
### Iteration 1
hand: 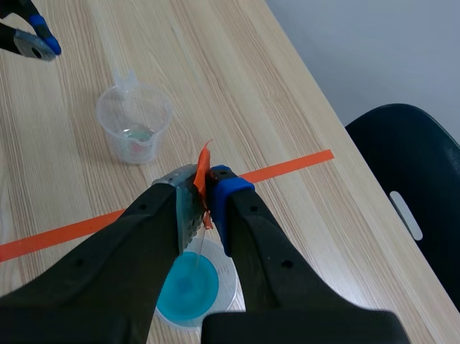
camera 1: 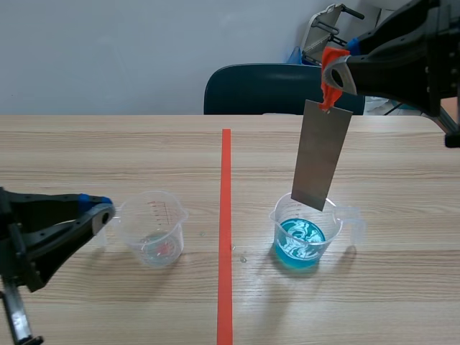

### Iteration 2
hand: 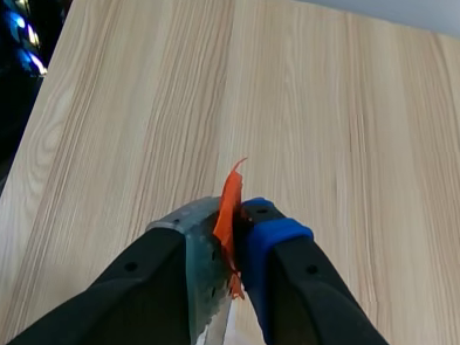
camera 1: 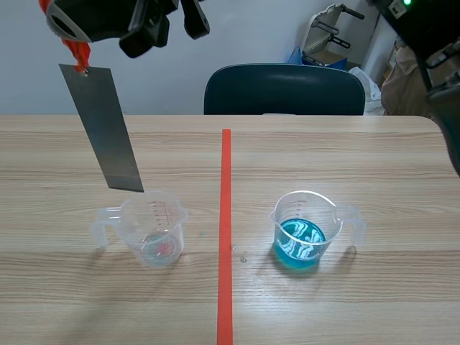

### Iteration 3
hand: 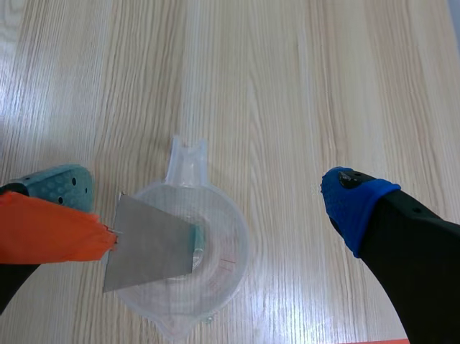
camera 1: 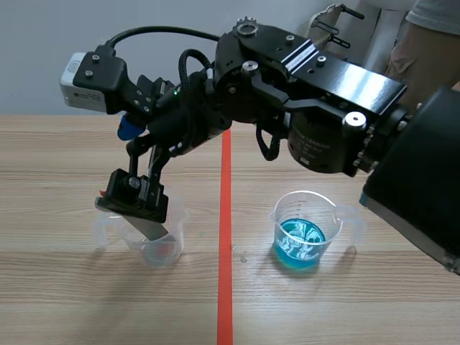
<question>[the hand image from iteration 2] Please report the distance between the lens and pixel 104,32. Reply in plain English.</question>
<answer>Close to 60.8cm.</answer>
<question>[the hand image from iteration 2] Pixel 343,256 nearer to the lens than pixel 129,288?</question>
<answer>No</answer>
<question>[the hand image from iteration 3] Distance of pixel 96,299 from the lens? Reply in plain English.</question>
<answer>The depth is 24.5cm.</answer>
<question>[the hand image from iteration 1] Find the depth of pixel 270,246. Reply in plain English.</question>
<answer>Roughly 7.0cm from the viewpoint.</answer>
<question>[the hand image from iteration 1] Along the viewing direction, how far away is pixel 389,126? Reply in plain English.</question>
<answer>It's roughly 56.5cm from the lens.</answer>
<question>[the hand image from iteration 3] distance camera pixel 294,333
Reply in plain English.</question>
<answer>Maybe 27.2cm.</answer>
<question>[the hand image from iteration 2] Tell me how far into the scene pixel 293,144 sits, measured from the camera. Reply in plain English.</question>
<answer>The depth is 55.4cm.</answer>
